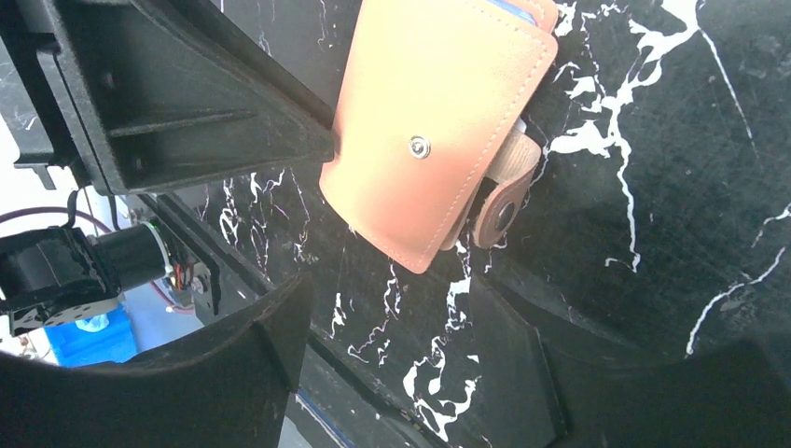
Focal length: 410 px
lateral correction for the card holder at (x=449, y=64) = right
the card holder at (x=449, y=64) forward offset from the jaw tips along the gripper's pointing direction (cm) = 4.9
